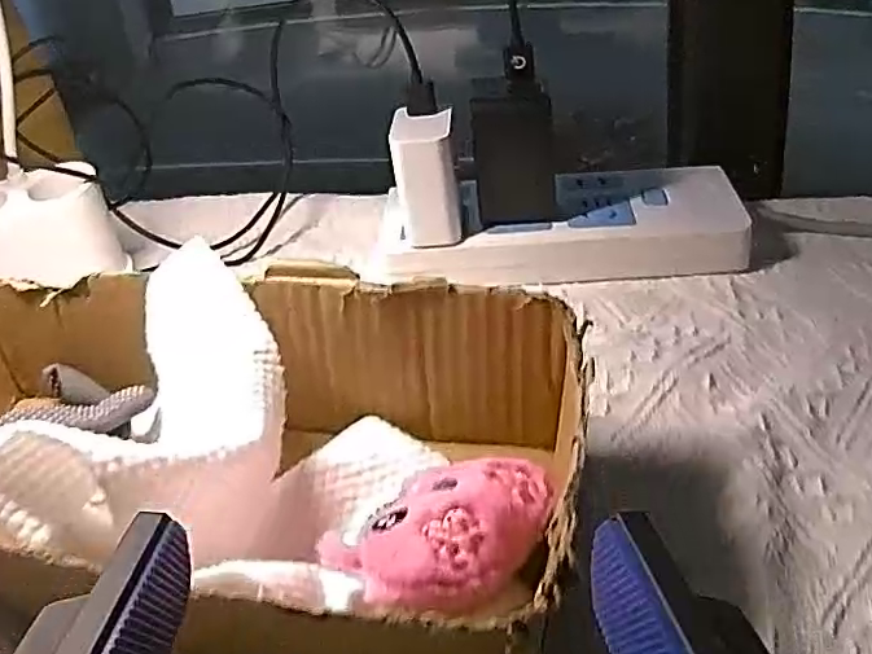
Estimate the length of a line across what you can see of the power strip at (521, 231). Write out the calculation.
True size ≈ 19.0 cm
Edge pixels: (378, 240), (747, 217)
Size in pixels = sqrt((747 - 378)^2 + (240 - 217)^2) = 370 px
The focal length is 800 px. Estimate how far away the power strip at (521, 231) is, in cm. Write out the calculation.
Distance = focal length * true size / size in pixels = 800 * 19.0 / 370 = 41.1 cm
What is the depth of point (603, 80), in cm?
51.4
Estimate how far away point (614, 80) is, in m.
0.512
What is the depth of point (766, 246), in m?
0.394
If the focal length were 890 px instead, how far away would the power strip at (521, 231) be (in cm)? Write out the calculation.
Distance = focal length * true size / size in pixels = 890 * 19.0 / 370 = 45.7 cm
